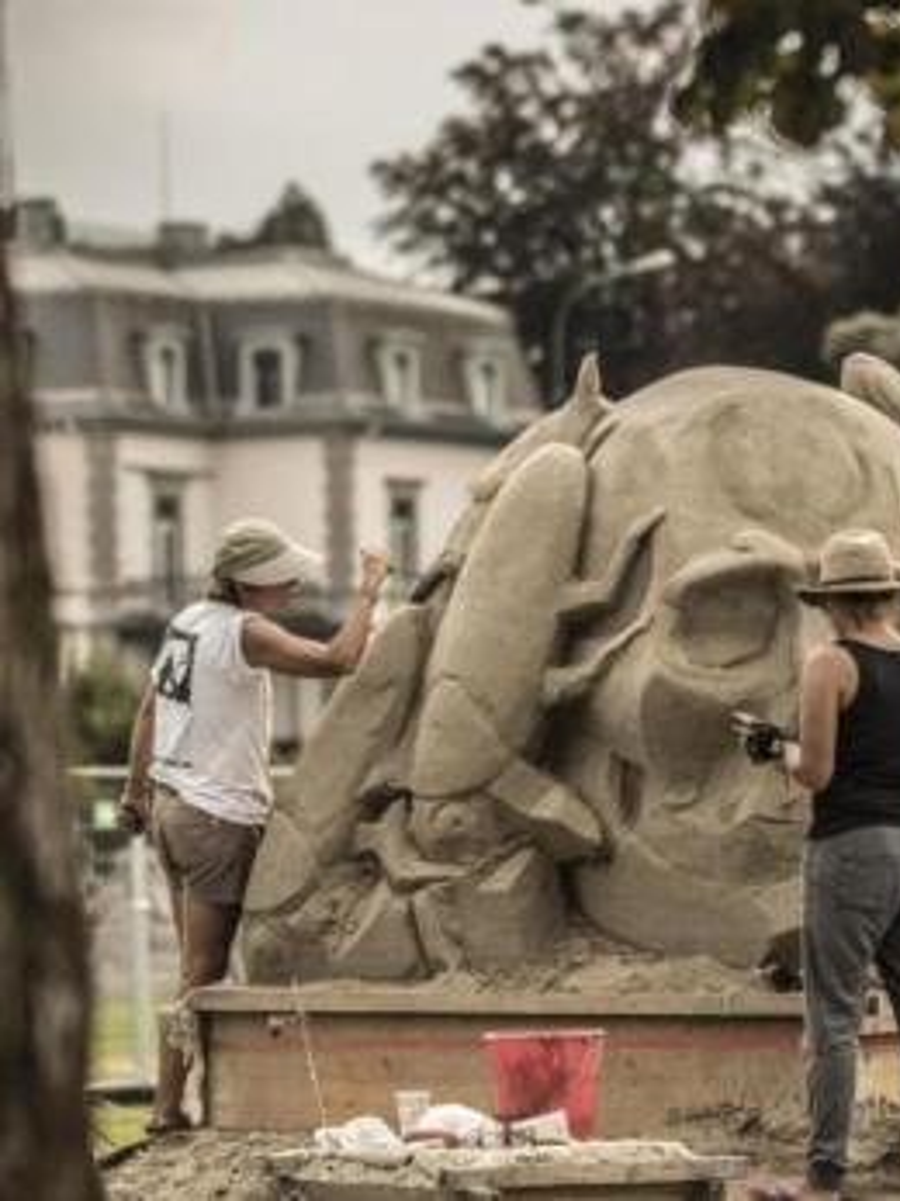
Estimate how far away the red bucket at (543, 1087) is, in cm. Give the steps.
Endpoints: (481, 1045), (604, 1045)
Physical span ~ 32.1 cm
Span in pixels = 604 - 481 = 123 px
Focal length ~ 5880 px
Depth = focal length * physical span / span in pixels = 5880 * 32.1 / 123 = 1534.5 cm
